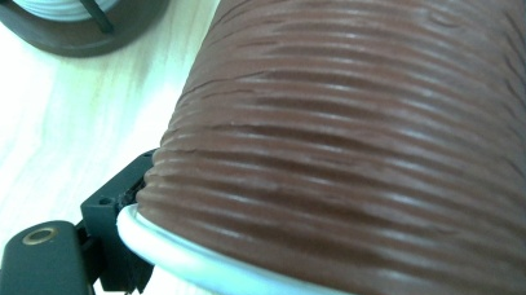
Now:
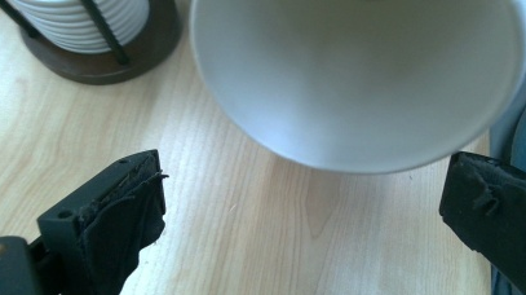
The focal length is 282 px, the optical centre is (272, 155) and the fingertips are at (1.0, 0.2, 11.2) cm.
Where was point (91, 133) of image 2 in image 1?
[79, 113]
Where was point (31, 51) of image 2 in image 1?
[1, 20]
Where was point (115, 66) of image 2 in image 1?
[98, 35]
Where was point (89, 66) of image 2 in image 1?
[69, 36]
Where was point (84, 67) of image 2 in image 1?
[63, 38]
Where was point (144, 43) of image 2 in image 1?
[128, 7]
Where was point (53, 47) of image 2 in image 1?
[26, 14]
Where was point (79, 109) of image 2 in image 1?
[63, 86]
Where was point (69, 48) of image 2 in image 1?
[43, 15]
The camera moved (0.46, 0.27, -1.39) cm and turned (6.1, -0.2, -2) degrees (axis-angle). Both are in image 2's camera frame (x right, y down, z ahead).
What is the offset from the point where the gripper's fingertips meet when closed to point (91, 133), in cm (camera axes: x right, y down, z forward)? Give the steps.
Same point in image 1: (79, 113)
Lens distortion: small
Without the rotation = (79, 113) rotated by (-6.1, 0.2, 2) degrees = (84, 137)
Disparity in x = 84 − 91 = -7 px, too small to triangulate
Estimated depth ≈ 18.9 cm
Right of the camera ≈ -12.3 cm
Down from the camera ≈ -1.5 cm
From the fingertips = (right, down, depth) − fingertips = (-12.3, -1.5, 18.9) − (1.0, 0.2, 11.2) = (-13.3, -1.7, 7.7) cm
If I closed now, would that point be between the fingertips? no
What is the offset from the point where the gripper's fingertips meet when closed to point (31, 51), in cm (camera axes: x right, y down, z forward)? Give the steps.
Same point in image 1: (1, 20)
Lens distortion: small, but the point shifts too little to triangulate reliably
Estimated depth ≈ 19.1 cm
Right of the camera ≈ -16.5 cm
Down from the camera ≈ -7.2 cm
From the fingertips = (right, down, depth) − fingertips = (-16.5, -7.2, 19.1) − (1.0, 0.2, 11.2) = (-17.5, -7.4, 7.9) cm
If I closed now, would that point be between the fingertips? no
